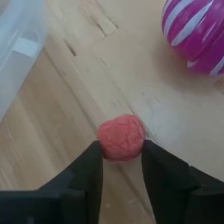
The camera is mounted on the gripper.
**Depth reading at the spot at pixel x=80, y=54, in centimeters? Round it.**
Roughly 14 cm.

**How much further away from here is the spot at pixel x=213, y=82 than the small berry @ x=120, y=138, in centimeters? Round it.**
Roughly 3 cm.

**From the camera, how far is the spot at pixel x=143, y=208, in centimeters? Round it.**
Roughly 11 cm.

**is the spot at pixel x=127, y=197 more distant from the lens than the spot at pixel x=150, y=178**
Yes.

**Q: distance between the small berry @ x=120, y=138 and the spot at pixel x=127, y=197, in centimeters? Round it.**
Roughly 4 cm.

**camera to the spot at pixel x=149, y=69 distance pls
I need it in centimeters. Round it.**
Roughly 14 cm.

